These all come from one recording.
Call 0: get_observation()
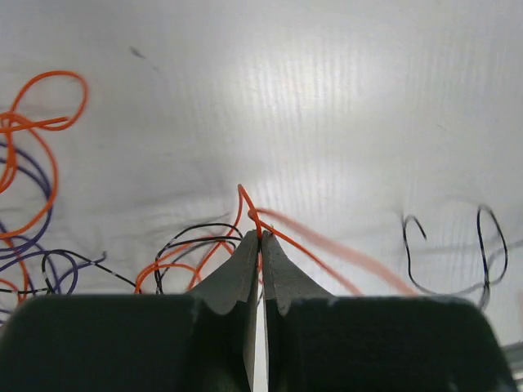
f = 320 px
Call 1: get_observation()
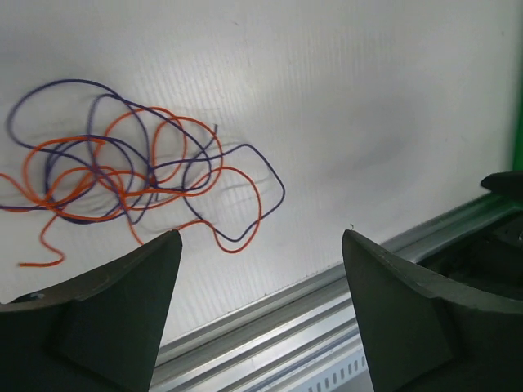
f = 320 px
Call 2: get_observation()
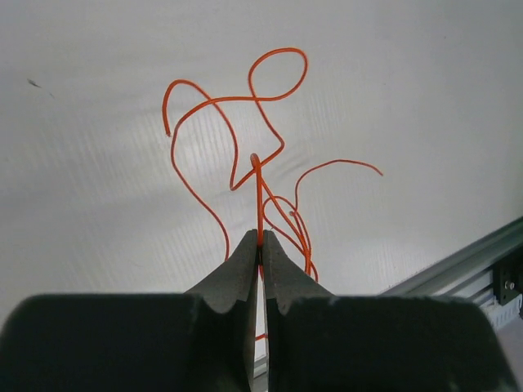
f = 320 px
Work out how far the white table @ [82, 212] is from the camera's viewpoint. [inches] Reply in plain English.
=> It's about 9in away.
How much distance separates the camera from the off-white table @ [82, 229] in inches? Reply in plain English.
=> It's roughly 9in from the lens.
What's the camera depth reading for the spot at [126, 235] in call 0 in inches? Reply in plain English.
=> Estimated at 7in.
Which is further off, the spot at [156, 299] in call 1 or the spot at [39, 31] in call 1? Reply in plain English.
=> the spot at [39, 31] in call 1
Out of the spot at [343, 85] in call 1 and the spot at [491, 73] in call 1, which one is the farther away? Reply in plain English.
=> It's the spot at [491, 73] in call 1.
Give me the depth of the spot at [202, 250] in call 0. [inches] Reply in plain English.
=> Approximately 8in.
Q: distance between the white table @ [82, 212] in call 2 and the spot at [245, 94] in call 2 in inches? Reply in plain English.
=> Around 6in, point to point.
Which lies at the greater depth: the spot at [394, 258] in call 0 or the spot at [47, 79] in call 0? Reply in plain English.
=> The more distant is the spot at [394, 258] in call 0.
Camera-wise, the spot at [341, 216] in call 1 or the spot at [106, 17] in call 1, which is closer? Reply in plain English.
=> The closer one is the spot at [106, 17] in call 1.
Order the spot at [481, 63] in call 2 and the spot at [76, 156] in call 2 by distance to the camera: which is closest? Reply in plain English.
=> The spot at [76, 156] in call 2 is the nearer one.
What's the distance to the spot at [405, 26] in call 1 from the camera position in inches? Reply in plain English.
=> The spot at [405, 26] in call 1 sits about 10in away.
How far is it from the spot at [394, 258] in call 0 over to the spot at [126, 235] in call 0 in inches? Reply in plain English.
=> 7in
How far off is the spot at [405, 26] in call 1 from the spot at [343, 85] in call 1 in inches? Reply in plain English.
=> Straight line: 3in.
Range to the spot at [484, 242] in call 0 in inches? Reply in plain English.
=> Estimated at 9in.
